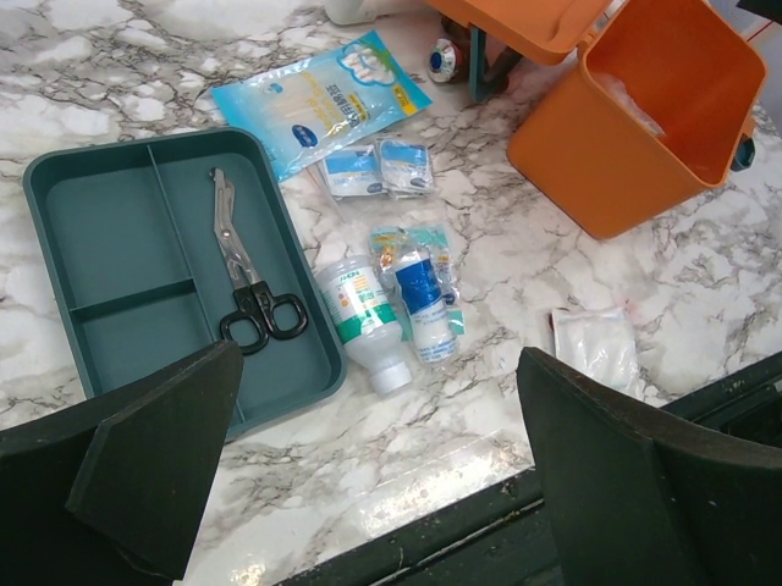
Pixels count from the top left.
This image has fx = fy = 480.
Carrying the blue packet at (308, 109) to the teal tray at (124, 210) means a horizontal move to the left in the frame.
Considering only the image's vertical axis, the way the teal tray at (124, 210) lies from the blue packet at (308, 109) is down.
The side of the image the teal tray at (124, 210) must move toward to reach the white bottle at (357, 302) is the right.
